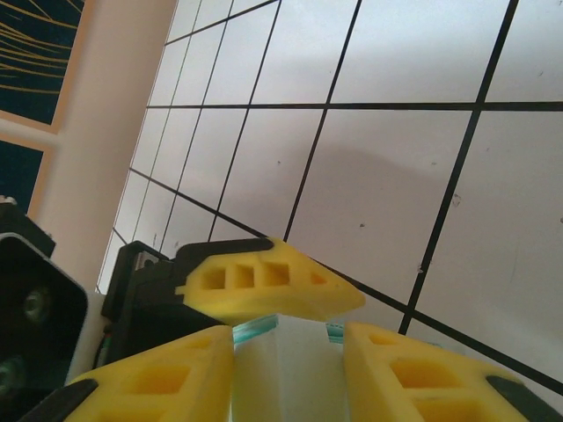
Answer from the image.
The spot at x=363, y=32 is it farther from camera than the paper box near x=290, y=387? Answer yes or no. yes
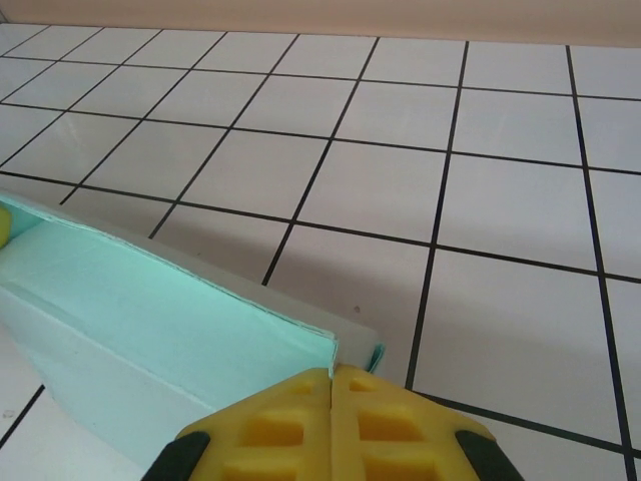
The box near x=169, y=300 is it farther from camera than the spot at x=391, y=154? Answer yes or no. no
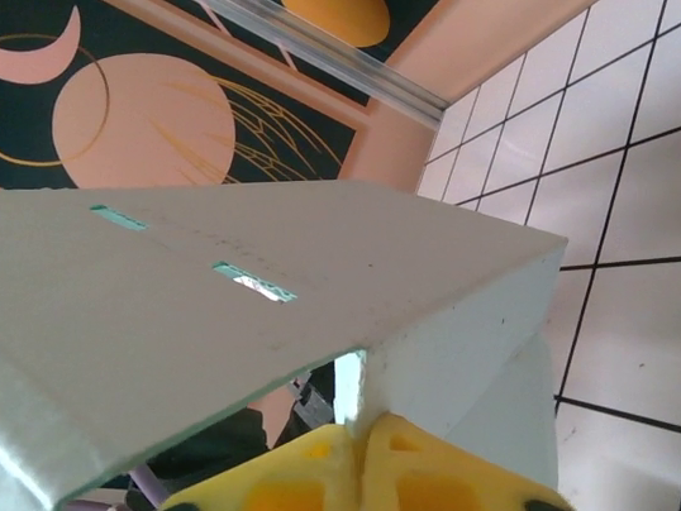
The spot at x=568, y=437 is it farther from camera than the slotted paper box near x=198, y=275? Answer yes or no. yes
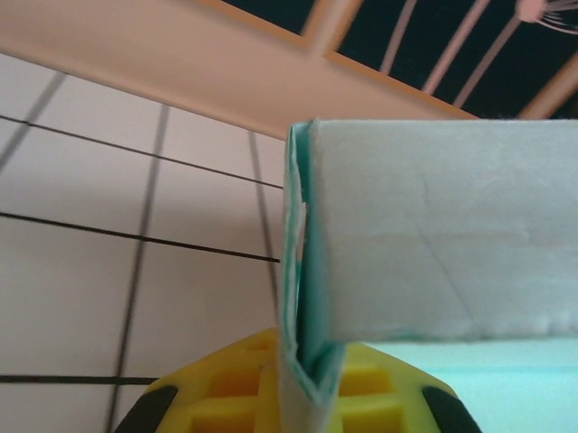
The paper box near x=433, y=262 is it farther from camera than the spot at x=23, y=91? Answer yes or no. no
